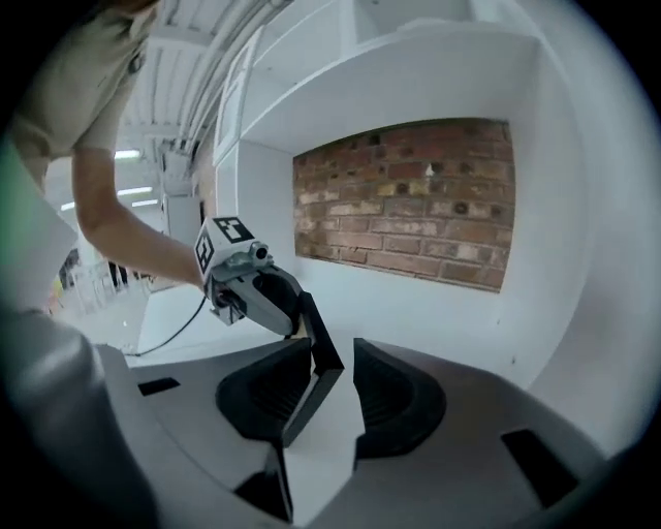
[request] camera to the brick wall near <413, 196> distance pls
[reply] 42 centimeters
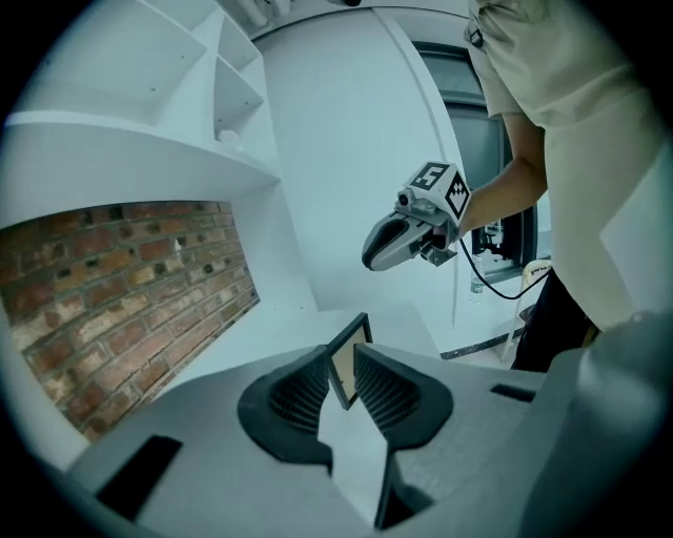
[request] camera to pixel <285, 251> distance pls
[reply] 56 centimeters
